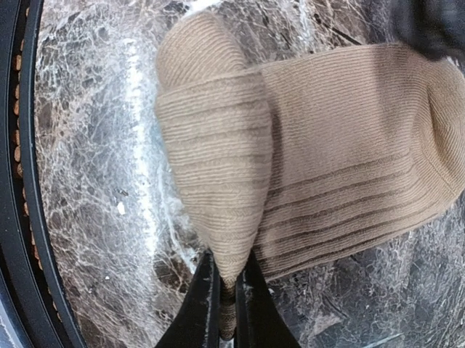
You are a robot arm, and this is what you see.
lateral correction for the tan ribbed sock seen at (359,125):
right
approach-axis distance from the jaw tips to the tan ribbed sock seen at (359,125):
3.2cm
